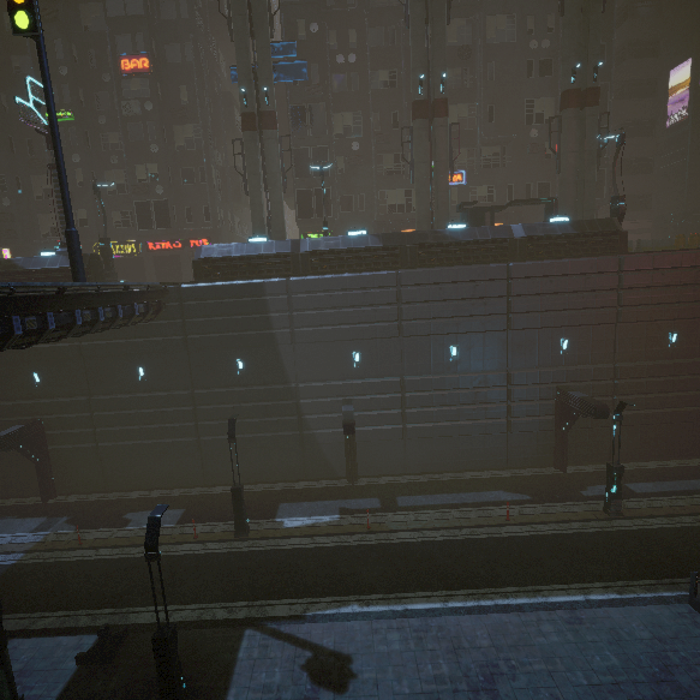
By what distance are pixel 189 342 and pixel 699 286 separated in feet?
92.6

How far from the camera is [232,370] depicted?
21.8m

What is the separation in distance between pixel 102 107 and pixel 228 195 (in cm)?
1114

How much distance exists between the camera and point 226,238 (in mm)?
33341

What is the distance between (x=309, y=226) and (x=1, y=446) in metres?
23.9

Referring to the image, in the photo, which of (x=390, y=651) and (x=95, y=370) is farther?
(x=95, y=370)

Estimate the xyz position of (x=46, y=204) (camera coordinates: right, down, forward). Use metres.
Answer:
(-24.82, -11.89, 30.29)

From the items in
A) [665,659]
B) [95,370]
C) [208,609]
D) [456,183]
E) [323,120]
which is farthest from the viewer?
[456,183]

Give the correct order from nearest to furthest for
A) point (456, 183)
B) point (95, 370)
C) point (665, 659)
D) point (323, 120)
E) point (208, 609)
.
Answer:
1. point (665, 659)
2. point (208, 609)
3. point (95, 370)
4. point (323, 120)
5. point (456, 183)

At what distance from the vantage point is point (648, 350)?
22.2 meters

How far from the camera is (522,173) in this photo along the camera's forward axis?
101 ft

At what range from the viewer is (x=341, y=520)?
751 inches

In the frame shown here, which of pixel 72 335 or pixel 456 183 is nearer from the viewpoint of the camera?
pixel 72 335

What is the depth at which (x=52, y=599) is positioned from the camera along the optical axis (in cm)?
1495

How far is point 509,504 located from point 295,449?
11.7 metres

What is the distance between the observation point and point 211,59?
105 ft

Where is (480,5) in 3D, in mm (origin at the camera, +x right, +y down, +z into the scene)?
(9784, -25924, 28542)

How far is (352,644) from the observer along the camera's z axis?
41.5ft

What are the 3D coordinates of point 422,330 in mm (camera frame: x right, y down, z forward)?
(3959, -1101, 21442)

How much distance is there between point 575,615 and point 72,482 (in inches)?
1023

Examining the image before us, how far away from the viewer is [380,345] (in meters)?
21.7

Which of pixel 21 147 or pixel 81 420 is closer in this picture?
pixel 81 420

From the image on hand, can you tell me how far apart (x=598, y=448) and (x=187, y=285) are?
83.2ft
